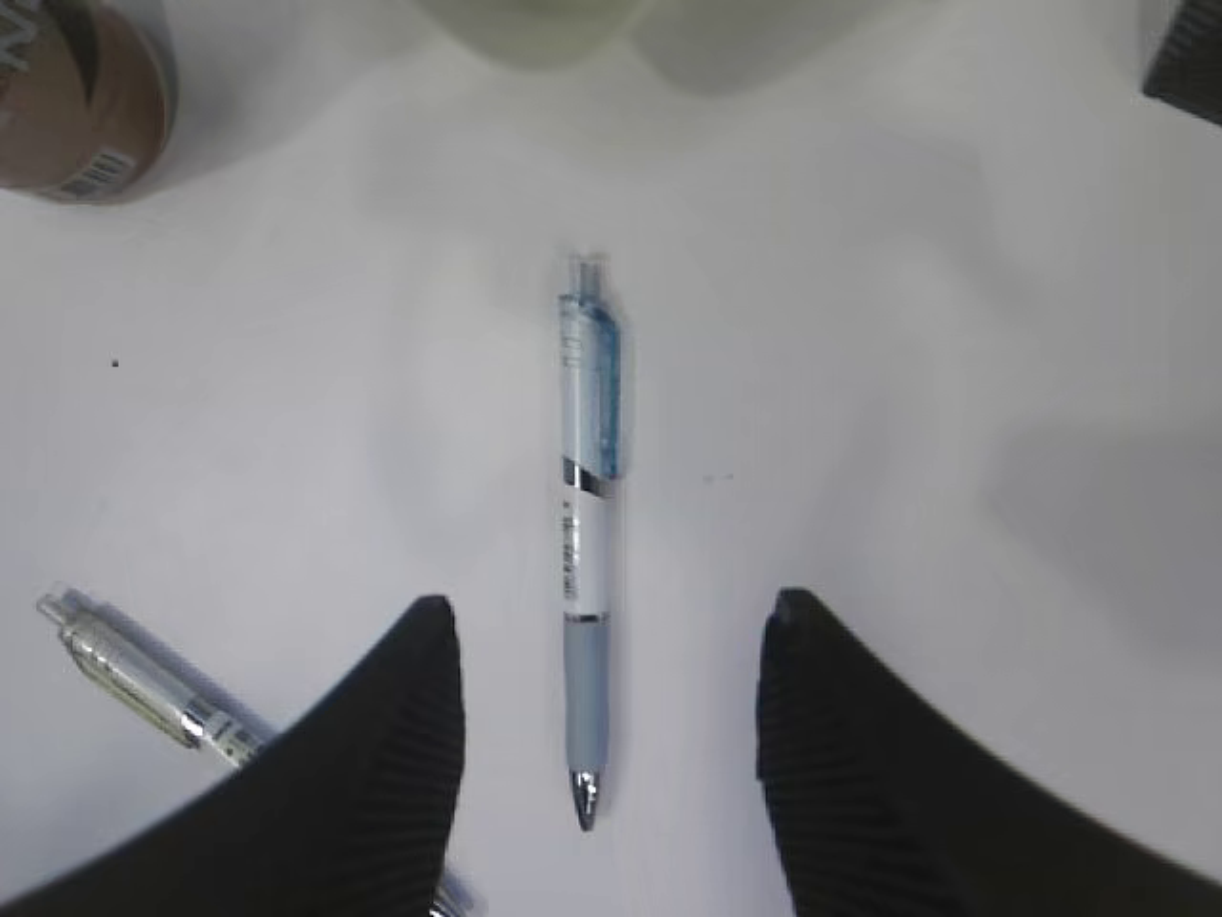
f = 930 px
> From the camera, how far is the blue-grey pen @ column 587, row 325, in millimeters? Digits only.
248
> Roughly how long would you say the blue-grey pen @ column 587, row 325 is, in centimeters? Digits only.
15.1
